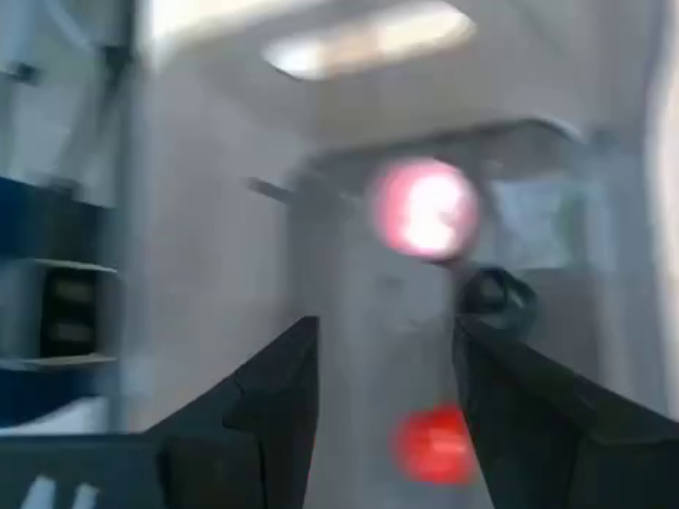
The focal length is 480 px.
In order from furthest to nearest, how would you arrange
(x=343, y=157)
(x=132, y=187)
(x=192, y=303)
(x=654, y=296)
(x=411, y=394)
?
(x=132, y=187), (x=192, y=303), (x=343, y=157), (x=411, y=394), (x=654, y=296)

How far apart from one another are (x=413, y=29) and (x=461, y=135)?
52 millimetres

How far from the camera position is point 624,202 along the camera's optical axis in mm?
158

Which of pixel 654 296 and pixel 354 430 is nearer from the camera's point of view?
pixel 654 296

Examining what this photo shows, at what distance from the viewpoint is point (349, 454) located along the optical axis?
183mm

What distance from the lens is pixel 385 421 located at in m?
0.179

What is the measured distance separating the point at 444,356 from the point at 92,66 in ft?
5.750

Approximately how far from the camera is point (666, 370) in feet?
0.485

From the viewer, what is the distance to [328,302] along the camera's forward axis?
194 millimetres

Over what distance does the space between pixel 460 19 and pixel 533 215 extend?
0.086 m

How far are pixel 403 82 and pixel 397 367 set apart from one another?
0.115 meters

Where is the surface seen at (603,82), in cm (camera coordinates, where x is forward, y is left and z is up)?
(16.5, -9.4, 6.1)

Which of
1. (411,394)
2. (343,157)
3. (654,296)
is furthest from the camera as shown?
(343,157)

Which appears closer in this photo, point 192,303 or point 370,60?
point 370,60

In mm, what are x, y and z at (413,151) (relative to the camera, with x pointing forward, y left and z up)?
(190, -30, 41)

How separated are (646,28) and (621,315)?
10.0cm

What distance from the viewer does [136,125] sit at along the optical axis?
9.96 inches

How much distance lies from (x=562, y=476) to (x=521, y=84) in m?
0.154

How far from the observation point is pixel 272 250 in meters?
0.210

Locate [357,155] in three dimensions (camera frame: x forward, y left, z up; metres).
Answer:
(0.199, -0.008, 0.041)

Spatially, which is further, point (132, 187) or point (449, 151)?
point (132, 187)

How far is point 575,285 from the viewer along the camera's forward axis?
6.28 inches

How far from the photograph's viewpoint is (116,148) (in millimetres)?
256
